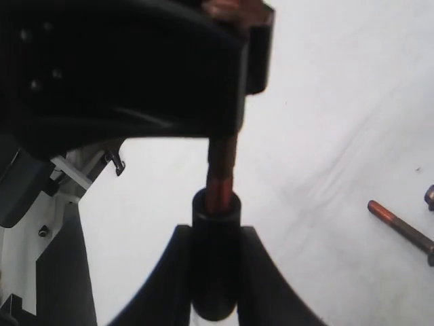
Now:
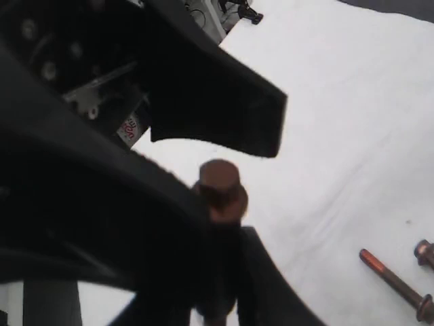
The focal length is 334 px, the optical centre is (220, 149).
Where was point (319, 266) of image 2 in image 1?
[327, 222]
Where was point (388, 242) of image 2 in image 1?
[397, 191]
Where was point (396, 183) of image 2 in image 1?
[404, 132]
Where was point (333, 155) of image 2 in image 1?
[337, 111]
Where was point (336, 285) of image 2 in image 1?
[344, 239]
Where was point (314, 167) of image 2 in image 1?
[319, 125]
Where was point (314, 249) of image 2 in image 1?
[321, 206]
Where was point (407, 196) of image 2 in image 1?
[415, 143]
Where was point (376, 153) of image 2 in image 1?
[382, 104]
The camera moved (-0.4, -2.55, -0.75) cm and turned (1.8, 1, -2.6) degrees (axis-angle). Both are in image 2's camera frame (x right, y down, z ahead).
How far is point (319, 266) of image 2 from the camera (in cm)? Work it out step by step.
In image 1: (327, 222)
Lens distortion: small
Corrected for the turn = (327, 222) rotated by (-1.8, -1, 2.6) degrees = (318, 237)
Shift in y = 237 - 266 = -29 px
Pixels from centre = 237 - 149 = 88 px
Depth = (focal length * move down - pixels from centre * move ahead) / shift = (334 * (-2.55) - 88 * (-0.75)) / (-29) = (-851.7 - (-66)) / (-29) = -785.7 / (-29) = 27.1 cm
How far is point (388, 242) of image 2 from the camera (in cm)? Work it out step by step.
In image 1: (397, 191)
Lens distortion: small
Corrected for the turn = (397, 191) rotated by (-1.8, -1, 2.6) degrees = (388, 209)
Shift in y = 209 - 242 = -33 px
Pixels from centre = 209 - 149 = 60 px
Depth = (focal length * move down - pixels from centre * move ahead) / shift = (334 * (-2.55) - 60 * (-0.75)) / (-33) = (-851.7 - (-45)) / (-33) = -806.7 / (-33) = 24.4 cm
